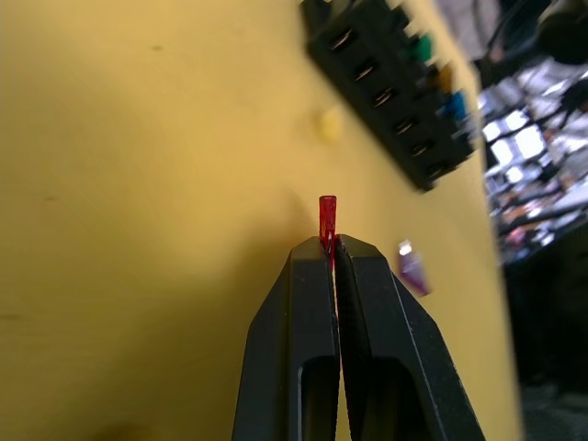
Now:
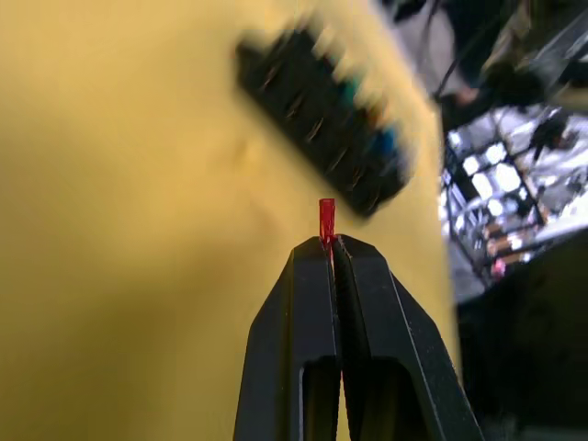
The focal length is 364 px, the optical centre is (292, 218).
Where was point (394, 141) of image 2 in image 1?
[459, 112]
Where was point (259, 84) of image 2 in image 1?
[326, 48]
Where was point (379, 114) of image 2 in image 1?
[446, 83]
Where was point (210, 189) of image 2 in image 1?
[289, 165]
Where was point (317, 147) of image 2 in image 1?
[382, 118]
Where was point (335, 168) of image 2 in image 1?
[399, 140]
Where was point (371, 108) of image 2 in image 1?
[438, 77]
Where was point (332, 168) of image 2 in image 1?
[395, 140]
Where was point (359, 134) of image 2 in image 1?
[426, 105]
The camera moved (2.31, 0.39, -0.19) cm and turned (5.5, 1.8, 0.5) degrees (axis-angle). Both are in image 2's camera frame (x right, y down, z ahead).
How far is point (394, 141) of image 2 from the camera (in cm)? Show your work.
Match in image 1: (459, 112)
Lens distortion: small
With the camera's turn undone = (459, 112) rotated by (-5.5, -1.8, -0.5) degrees = (441, 149)
Disparity in x = 441 - 394 = 47 px
Pixels from centre = 441 - 292 = 149 px
Depth = (focal length · move right - pixels from centre · move ahead) / disparity = (364 · 2.31 - 149 · (-0.19)) / 47 = (840.84 - (-28.31)) / 47 = 869.15 / 47 = 18.5 cm
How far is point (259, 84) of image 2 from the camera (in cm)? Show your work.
Match in image 1: (326, 48)
Lens distortion: small
With the camera's turn undone = (326, 48) rotated by (-5.5, -1.8, -0.5) degrees = (312, 89)
Disparity in x = 312 - 259 = 53 px
Pixels from centre = 312 - 292 = 20 px
Depth = (focal length · move right - pixels from centre · move ahead) / disparity = (364 · 2.31 - 20 · (-0.19)) / 53 = (840.84 - (-3.8)) / 53 = 844.64 / 53 = 15.9 cm
